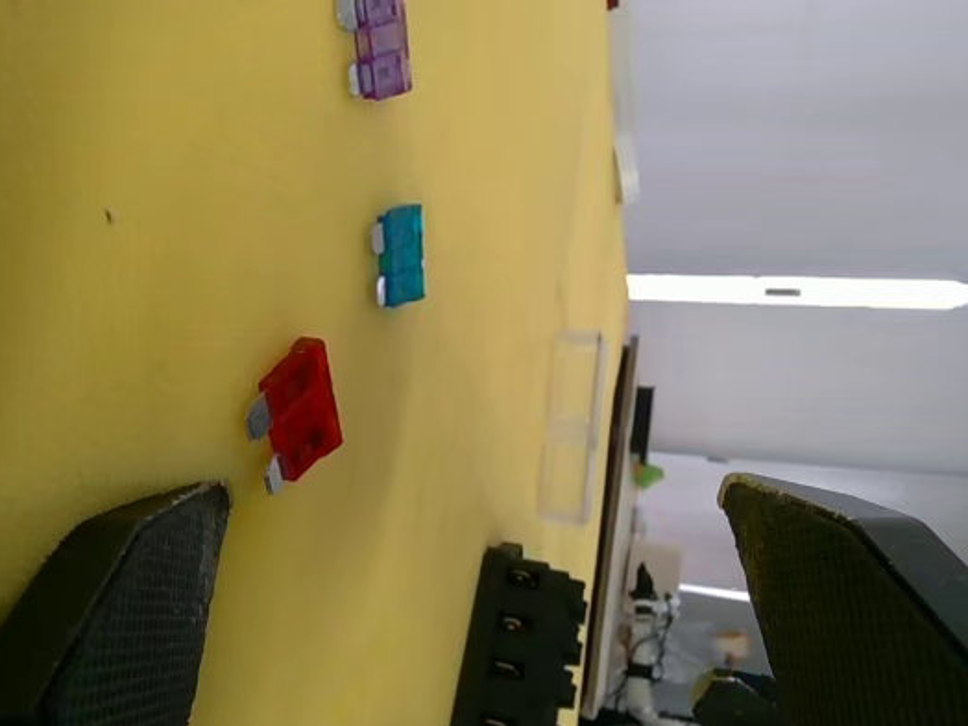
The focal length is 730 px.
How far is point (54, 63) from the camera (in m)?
0.07
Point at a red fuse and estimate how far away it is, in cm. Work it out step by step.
Location: (296, 411)
Edges: (281, 359), (303, 473)
Size in pixels = √((303 - 281)² + (473 - 359)²) = 116 px
Physical size ≈ 1.8 cm
Distance = focal length × physical size / size in pixels = 730 × 1.8 / 116 = 11.3 cm
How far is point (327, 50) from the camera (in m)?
0.11
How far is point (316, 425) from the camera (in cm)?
11.0
